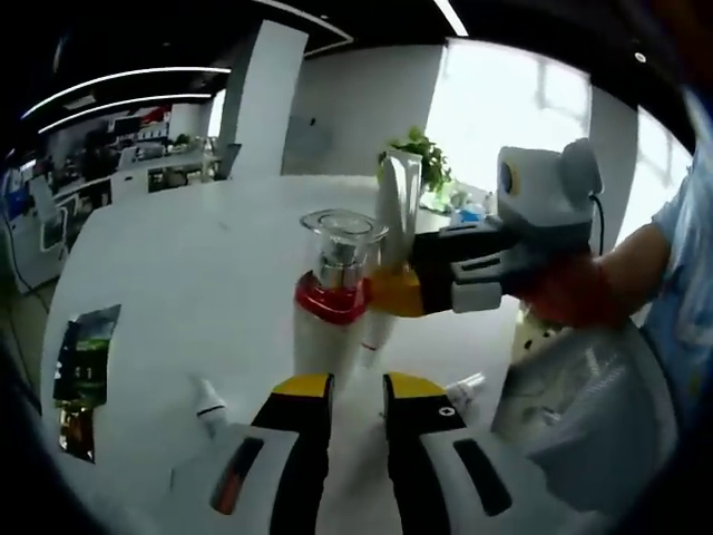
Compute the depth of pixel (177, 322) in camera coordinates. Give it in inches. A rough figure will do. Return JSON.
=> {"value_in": 8}
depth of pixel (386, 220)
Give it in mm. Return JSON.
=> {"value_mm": 147}
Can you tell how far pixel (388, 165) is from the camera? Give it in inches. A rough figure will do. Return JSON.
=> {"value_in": 5}
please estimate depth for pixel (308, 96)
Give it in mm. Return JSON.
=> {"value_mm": 2652}
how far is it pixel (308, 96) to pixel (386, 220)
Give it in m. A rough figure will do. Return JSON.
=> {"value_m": 3.55}
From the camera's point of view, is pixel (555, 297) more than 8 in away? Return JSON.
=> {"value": false}
